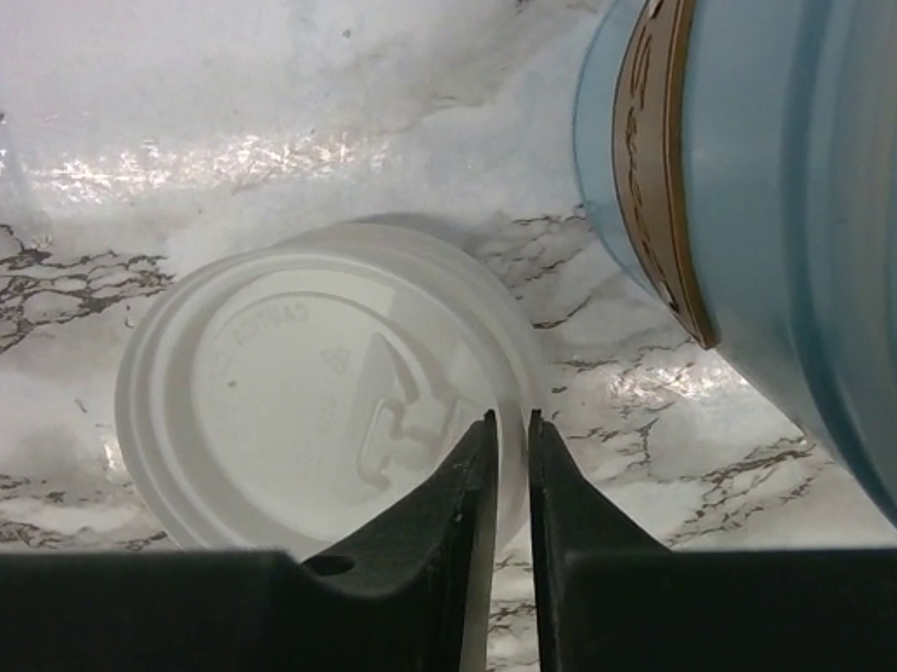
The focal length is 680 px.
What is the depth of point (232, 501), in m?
0.177
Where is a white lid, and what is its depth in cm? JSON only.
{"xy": [307, 376], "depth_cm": 17.1}
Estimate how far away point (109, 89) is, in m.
0.169
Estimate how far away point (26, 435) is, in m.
0.192
